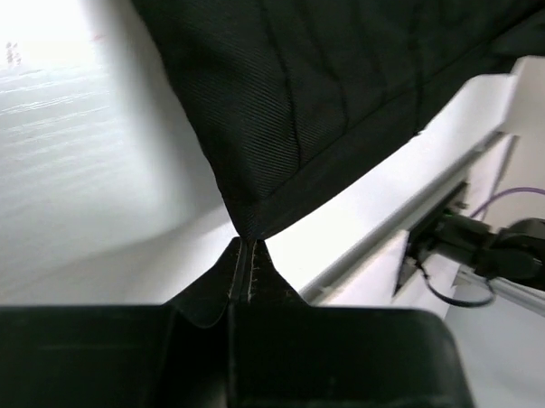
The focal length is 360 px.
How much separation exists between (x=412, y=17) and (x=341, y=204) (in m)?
0.137

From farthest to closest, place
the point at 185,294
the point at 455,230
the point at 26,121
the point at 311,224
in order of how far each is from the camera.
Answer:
the point at 455,230 → the point at 311,224 → the point at 26,121 → the point at 185,294

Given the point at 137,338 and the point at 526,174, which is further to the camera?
the point at 526,174

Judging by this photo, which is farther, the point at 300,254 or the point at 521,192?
the point at 521,192

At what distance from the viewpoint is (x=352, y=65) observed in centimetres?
19.6

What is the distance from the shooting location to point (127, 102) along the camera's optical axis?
130mm

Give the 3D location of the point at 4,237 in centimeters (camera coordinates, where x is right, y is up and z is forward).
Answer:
(-9.0, -1.1, 11.6)

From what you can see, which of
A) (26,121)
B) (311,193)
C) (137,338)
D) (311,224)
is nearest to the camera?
(137,338)

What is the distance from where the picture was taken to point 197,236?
181 mm

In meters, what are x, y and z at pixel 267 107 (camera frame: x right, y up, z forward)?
(-0.002, 0.041, 0.152)

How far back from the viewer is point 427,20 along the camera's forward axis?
0.795ft

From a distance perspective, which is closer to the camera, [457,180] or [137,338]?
[137,338]

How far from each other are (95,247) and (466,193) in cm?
56.1

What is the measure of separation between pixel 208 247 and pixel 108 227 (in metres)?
0.059

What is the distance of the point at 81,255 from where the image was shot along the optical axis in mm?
138

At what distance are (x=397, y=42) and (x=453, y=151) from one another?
0.887 ft

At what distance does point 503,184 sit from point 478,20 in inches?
20.19

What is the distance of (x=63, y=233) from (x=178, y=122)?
6.3cm

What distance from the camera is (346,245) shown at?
1.051 ft

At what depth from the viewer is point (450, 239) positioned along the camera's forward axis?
46.6 centimetres

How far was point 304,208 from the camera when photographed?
0.655 ft

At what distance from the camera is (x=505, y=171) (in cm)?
68.8

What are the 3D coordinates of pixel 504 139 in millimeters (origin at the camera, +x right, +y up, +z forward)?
(407, 113, 629)
